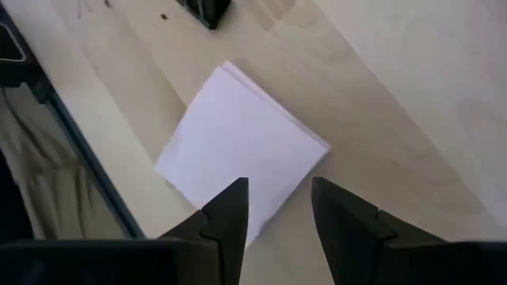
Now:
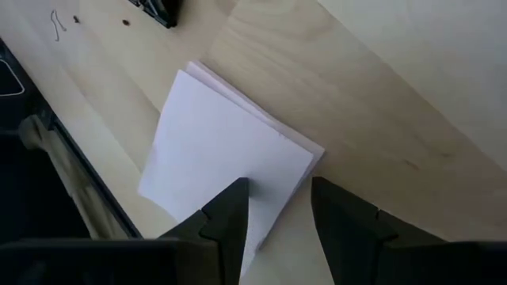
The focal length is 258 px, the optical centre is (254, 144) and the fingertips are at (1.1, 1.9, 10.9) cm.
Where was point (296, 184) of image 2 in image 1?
[303, 175]
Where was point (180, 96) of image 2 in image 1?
[213, 89]
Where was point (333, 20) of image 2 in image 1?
[351, 50]
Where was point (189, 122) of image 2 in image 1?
[218, 112]
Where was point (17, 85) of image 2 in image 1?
[17, 52]
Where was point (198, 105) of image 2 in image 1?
[229, 99]
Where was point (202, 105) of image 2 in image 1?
[233, 99]
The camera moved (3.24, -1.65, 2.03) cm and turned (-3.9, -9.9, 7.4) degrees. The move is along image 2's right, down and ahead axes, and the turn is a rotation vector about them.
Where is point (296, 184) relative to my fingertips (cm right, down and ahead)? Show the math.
In image 1: (303, 175)
Lens distortion: small
With the camera's turn undone = (303, 175) rotated by (3.9, 9.9, -7.4) degrees = (353, 149)
Parallax in x = 353 - 296 = 57 px
Pixels from centre = 353 - 254 = 99 px
Depth = (focal length * move right - pixels from centre * move ahead) / parallax = (258 * 3.24 - 99 * 2.03) / 57 = (835.92 - 200.97) / 57 = 634.95 / 57 = 11.1 cm
Right of the camera = (x - centre x) * depth / focal length = (296 - 254) * 11.1 / 258 = 1.8 cm
Down from the camera = (y - centre y) * depth / focal length = (184 - 144) * 11.1 / 258 = 1.7 cm
From the fingertips = (right, down, depth) - fingertips = (1.8, 1.7, 11.1) - (1.1, 1.9, 10.9) = (0.7, -0.2, 0.2) cm
Is that point where the fingertips would close? yes
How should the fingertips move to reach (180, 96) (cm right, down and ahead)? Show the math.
In image 1: (213, 89)
Lens distortion: small
With the camera's turn undone = (213, 89) rotated by (3.9, 9.9, -7.4) degrees = (250, 74)
Parallax in x = 250 - 180 = 70 px
Pixels from centre = 250 - 254 = -4 px
Depth = (focal length * move right - pixels from centre * move ahead) / parallax = (258 * 3.24 - (-4) * 2.03) / 70 = (835.92 - (-8.12)) / 70 = 844.04 / 70 = 12.1 cm
Right of the camera = (x - centre x) * depth / focal length = (180 - 254) * 12.1 / 258 = -3.5 cm
Down from the camera = (y - centre y) * depth / focal length = (96 - 144) * 12.1 / 258 = -2.3 cm
From the fingertips = (right, down, depth) - fingertips = (-3.5, -2.3, 12.1) - (1.1, 1.9, 10.9) = (-4.6, -4.2, 1.2) cm
Is that point where the fingertips would close? no
